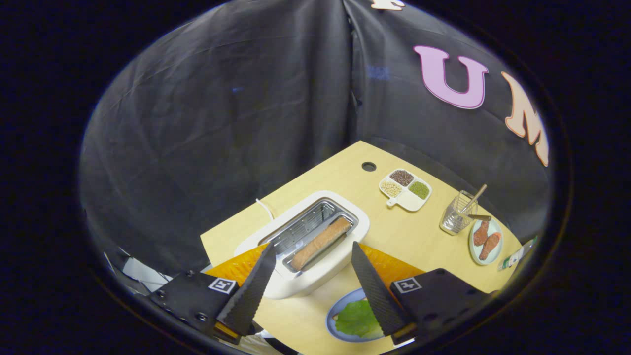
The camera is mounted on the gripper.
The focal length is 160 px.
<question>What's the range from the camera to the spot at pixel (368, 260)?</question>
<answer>Roughly 10.5cm from the viewpoint.</answer>
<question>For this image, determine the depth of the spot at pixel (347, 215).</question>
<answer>The camera is 25.0cm from the spot at pixel (347, 215).</answer>
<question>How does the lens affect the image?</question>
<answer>It gives a wide fisheye view with curved distortion and black around the edges.</answer>
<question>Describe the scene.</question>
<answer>A gripper with two dark, ridged fingers is held over a light wooden-looking table with a white toaster holding a slice of bread. Around it are a plate of green leaves, a divided white dish, a clear glass with utensils and a plate of reddish-brown food. Dark fabric hangs behind, with large colored letters on it.</answer>
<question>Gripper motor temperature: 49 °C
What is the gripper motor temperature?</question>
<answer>49 °C</answer>
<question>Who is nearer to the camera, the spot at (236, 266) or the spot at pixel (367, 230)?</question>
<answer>The spot at (236, 266) is closer.</answer>
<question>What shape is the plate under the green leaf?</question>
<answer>Rounded, like an oval.</answer>
